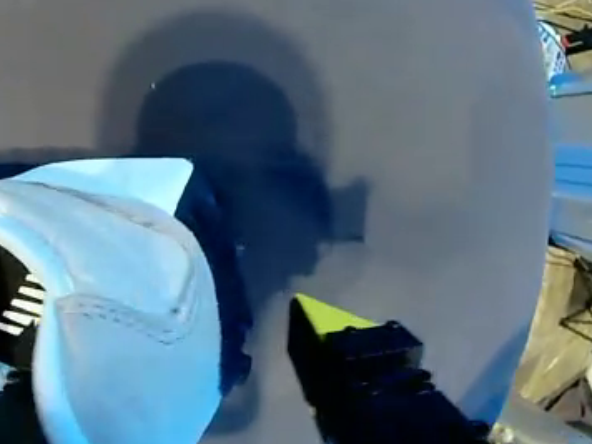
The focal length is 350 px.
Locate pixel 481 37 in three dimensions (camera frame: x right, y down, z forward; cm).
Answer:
(11.8, -10.1, 16.9)

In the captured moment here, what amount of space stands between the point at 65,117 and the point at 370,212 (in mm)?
149

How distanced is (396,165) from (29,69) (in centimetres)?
18.4

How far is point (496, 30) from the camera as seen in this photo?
0.171m

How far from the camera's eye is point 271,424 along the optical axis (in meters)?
0.187

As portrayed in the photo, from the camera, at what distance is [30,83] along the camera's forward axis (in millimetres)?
117

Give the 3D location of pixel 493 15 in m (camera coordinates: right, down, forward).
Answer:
(0.133, -0.118, 0.169)

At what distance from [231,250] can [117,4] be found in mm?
126

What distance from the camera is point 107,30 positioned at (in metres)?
0.122

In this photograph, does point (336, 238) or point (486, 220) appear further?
point (486, 220)

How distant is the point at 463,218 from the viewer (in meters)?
0.186

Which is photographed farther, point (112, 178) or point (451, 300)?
point (451, 300)

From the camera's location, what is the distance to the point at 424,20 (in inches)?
6.22

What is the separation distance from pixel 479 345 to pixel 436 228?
0.350ft

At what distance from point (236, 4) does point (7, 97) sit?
11.9cm

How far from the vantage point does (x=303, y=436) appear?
19.5 centimetres

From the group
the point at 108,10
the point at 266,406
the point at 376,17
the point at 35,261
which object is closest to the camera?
the point at 35,261

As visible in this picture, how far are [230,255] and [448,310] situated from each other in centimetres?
13.7

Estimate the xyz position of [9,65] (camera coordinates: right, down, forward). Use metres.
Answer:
(-0.132, -0.070, 0.111)

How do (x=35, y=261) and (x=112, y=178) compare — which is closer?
(x=35, y=261)

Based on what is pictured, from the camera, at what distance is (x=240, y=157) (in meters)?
0.149

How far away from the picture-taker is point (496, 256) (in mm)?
201

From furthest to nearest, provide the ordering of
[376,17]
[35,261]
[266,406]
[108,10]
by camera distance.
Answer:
[266,406], [376,17], [108,10], [35,261]
